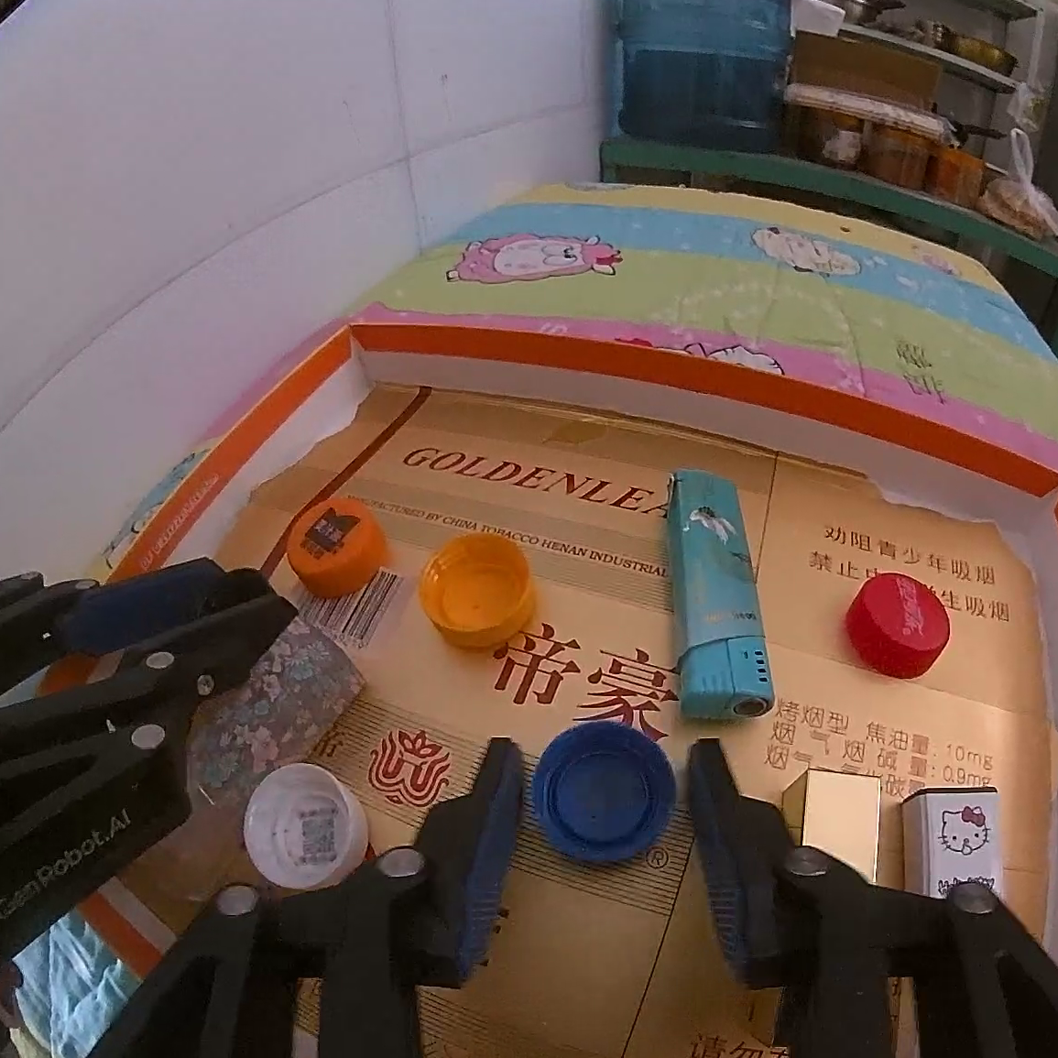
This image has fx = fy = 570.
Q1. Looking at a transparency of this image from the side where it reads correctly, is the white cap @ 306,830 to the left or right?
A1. Left

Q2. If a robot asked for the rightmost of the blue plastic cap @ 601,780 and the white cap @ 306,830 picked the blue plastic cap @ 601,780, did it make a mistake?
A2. No

